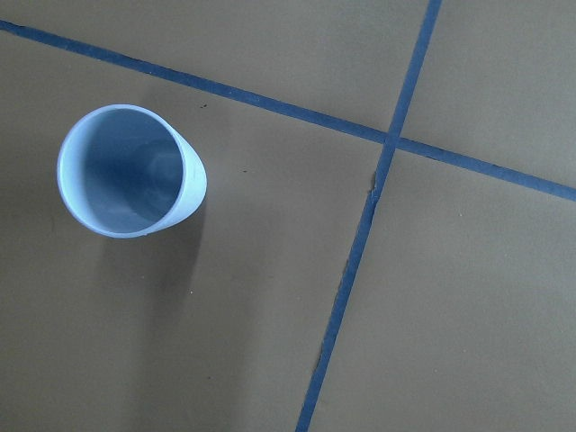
Please estimate how far the spot at column 76, row 378 lies from the spot at column 150, row 386. (in cm) Round it. Answer in JSON.
Answer:
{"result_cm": 6}
Depth of the spot at column 150, row 386 from the viewer? (in cm) Round it. Answer in JSON.
Answer:
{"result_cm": 35}
Please tell me the depth of the spot at column 193, row 141 as seen from the camera. (in cm) Round it. Answer in JSON.
Answer:
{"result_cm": 35}
